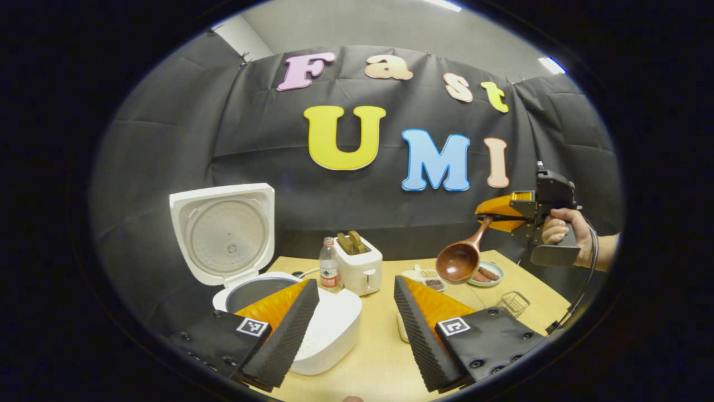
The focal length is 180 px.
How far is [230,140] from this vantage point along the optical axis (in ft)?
2.238

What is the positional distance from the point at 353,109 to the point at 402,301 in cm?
83.6

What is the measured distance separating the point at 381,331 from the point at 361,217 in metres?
0.551

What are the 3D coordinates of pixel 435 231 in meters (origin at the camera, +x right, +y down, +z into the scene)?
(0.403, 0.154, 0.836)

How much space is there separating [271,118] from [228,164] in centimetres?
33.9

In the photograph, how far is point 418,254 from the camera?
0.859 m

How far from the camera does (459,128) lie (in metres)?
0.716

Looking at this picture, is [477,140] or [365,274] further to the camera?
[477,140]

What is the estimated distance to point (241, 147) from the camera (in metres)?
0.698

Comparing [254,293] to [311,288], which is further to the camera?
[254,293]

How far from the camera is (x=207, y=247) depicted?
0.273m

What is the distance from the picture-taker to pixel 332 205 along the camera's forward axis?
788mm

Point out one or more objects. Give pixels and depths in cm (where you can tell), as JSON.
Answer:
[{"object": "wooden spoon", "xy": [460, 258]}, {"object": "open rice cooker", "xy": [329, 334], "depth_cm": 20.8}]

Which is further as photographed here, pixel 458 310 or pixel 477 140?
pixel 477 140

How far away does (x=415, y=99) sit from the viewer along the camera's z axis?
27.50 inches

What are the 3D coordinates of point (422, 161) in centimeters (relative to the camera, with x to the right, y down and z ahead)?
(30.1, -22.4, 75.6)

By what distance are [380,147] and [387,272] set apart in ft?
2.108

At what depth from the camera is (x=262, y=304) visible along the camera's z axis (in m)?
0.092
